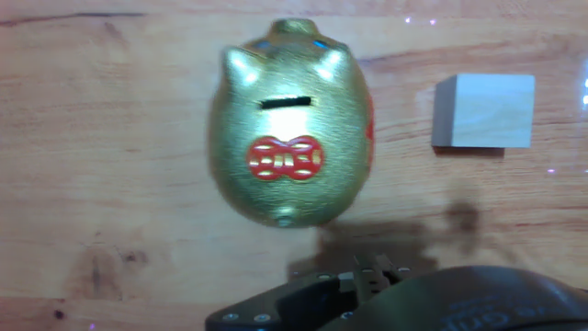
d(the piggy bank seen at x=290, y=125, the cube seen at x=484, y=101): 16.3 cm
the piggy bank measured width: 11.6 cm
